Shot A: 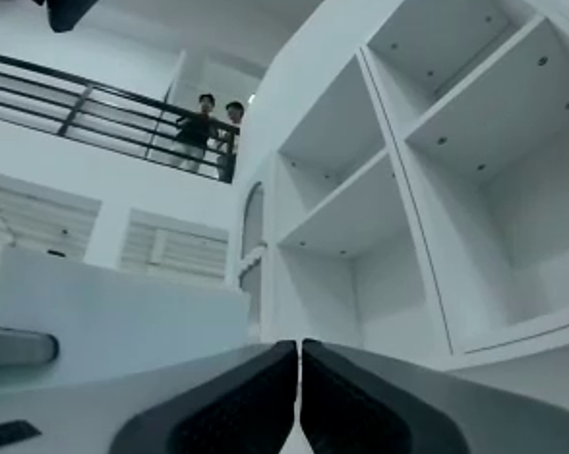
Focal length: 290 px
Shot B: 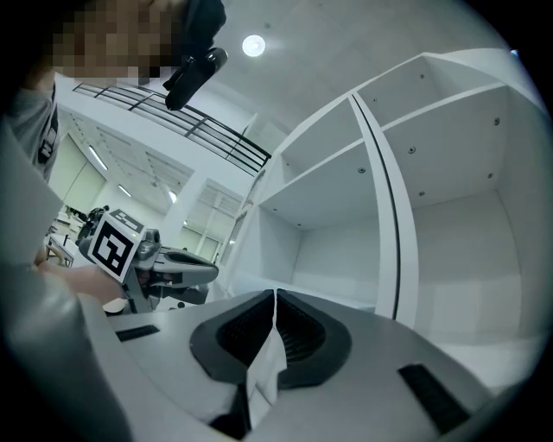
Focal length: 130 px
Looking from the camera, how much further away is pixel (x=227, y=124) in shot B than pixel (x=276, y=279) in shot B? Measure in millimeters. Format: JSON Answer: {"answer_mm": 1928}
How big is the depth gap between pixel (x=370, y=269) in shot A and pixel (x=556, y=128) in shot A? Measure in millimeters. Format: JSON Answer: {"answer_mm": 386}
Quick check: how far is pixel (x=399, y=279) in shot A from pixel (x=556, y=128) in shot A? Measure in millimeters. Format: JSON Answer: {"answer_mm": 453}
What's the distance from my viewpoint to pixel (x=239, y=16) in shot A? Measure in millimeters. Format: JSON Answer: {"answer_mm": 3237}
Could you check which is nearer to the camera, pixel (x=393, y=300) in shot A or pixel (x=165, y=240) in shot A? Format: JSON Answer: {"answer": "pixel (x=393, y=300) in shot A"}
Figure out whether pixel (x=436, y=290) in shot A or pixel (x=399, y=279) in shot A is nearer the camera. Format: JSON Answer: {"answer": "pixel (x=436, y=290) in shot A"}
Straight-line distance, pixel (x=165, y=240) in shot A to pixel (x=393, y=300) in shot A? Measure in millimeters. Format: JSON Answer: {"answer_mm": 2239}
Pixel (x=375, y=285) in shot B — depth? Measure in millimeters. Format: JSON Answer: {"answer_mm": 258}
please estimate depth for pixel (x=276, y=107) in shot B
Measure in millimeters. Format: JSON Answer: {"answer_mm": 2605}
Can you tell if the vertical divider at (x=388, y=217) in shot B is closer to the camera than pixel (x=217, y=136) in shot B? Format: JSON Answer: {"answer": true}
